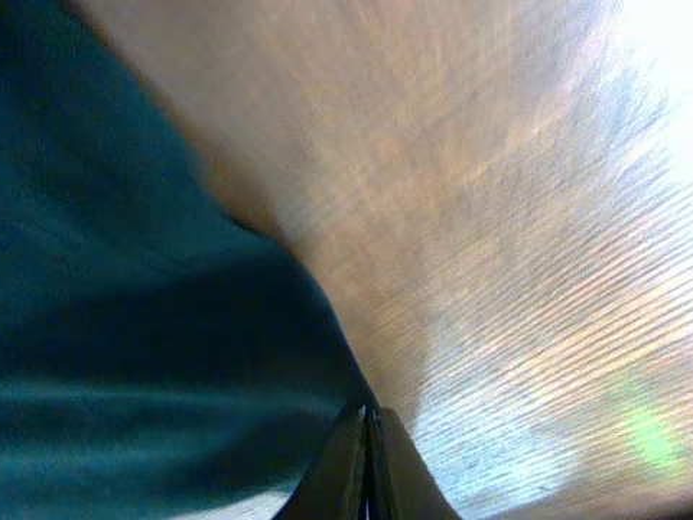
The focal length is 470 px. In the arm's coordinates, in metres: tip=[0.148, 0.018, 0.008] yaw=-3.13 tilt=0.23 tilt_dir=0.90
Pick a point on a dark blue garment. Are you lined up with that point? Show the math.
Dark blue garment: pixel (133, 373)
Going straight down, the gripper lands at: (378, 351)
Gap right in the picture ≈ -0.065 m
Gap up in the picture ≈ -0.012 m
Picture right, in the arm's axes = (cos(yaw), sin(yaw)) = (cos(-3.13), sin(-3.13)) = (-1.000, -0.012)
Picture up, in the arm's axes = (-sin(yaw), cos(yaw)) = (0.012, -1.000)
Move = gap right × picture right + gap up × picture up = -0.065 × (-1.000, -0.012) + (-0.012) × (0.012, -1.000) = (0.065, 0.013) m
New position = tip + move = (0.148, 0.018) + (0.065, 0.013) = (0.213, 0.031) m
Length of the move = √(0.065² + 0.013²) = 0.066 m
Lined up (within 0.02 m)? 0.066 ≥ 0.02, so no
